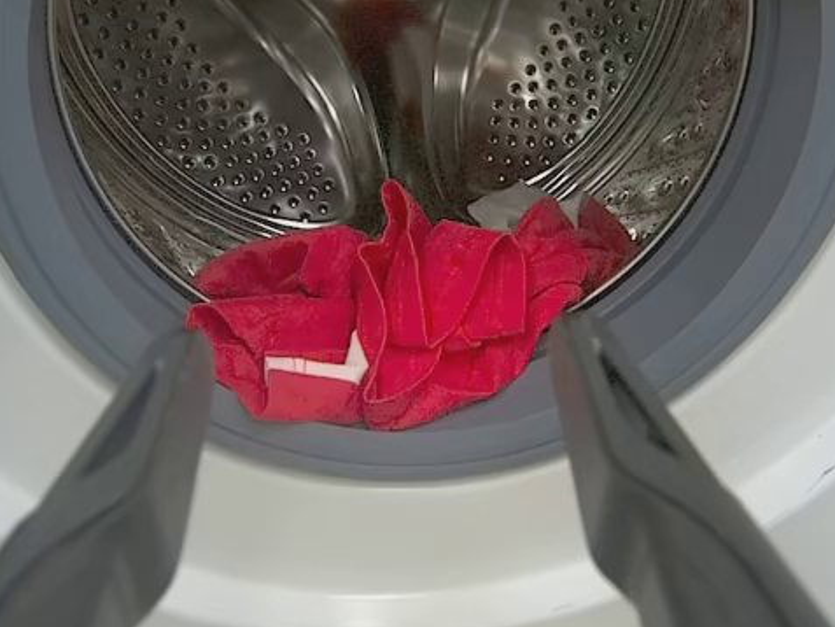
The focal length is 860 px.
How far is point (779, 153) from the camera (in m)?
0.317
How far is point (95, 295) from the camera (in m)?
0.299
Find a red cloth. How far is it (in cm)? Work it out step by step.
Pixel: (449, 291)
Edge pixels: (387, 228), (463, 404)
Span in pixels = √((463 − 387)² + (404 − 228)²) = 192 px
Real span ≈ 8.4 cm
Distance = focal length × real span / span in pixels = 860 × 8.4 / 192 = 37.6 cm
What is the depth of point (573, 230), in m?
0.414
